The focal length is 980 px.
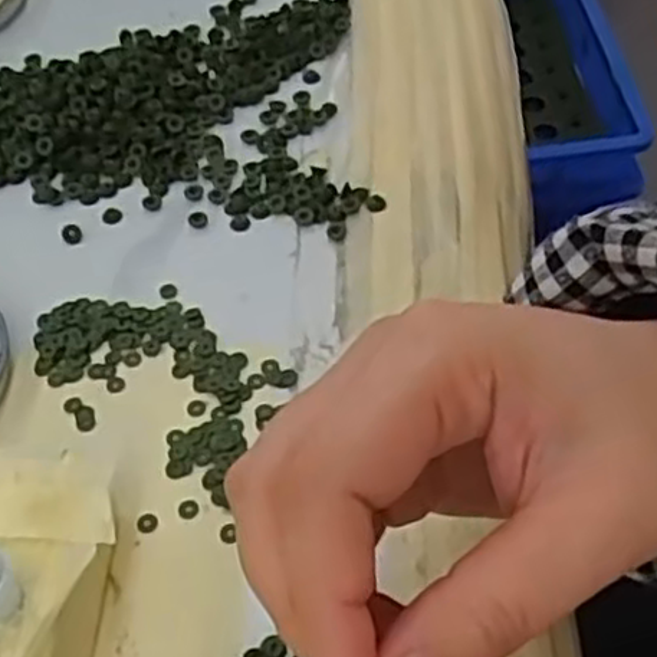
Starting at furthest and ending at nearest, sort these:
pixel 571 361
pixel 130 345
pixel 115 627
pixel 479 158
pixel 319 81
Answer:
1. pixel 319 81
2. pixel 479 158
3. pixel 130 345
4. pixel 115 627
5. pixel 571 361

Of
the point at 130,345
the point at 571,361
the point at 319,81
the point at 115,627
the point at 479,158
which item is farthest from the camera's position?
the point at 319,81

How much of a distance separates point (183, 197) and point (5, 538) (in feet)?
0.52

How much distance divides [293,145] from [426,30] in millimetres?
87

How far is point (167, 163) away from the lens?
0.38 m

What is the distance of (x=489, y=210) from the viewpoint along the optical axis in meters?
0.36

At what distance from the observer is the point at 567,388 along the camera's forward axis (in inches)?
7.77

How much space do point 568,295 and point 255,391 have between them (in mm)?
106

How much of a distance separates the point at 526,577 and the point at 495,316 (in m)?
0.05

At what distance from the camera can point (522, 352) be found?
197 mm

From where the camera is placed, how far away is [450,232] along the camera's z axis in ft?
1.13

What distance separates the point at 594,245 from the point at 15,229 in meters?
0.22

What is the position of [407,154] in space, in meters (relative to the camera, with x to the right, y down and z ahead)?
(0.030, -0.065, 0.368)

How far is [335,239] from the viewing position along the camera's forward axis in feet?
1.15

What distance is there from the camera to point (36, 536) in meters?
0.25

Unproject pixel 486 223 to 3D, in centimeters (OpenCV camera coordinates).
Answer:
(5.7, -3.8, 35.1)

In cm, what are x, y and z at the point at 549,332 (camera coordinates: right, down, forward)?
(4.6, 0.1, 20.4)

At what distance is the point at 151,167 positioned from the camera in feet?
1.23

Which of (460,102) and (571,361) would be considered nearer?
(571,361)

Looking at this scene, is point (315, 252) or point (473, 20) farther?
point (473, 20)

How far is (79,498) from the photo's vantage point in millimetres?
252

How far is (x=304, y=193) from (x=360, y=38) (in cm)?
9.4

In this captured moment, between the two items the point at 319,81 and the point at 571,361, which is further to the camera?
the point at 319,81
